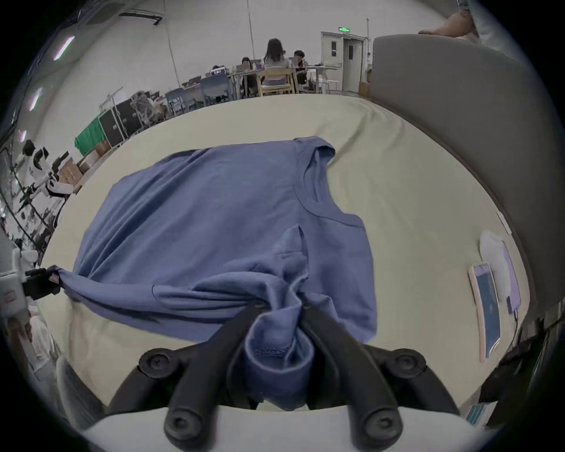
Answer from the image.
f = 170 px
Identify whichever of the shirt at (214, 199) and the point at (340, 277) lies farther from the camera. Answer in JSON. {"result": "shirt at (214, 199)"}
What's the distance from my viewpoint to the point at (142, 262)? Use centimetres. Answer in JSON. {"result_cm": 18.4}
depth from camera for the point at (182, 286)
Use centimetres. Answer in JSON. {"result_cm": 16.5}
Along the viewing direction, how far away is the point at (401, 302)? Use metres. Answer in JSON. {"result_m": 0.143}
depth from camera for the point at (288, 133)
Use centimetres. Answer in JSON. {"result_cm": 40.9}
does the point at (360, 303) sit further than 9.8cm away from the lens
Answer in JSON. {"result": true}
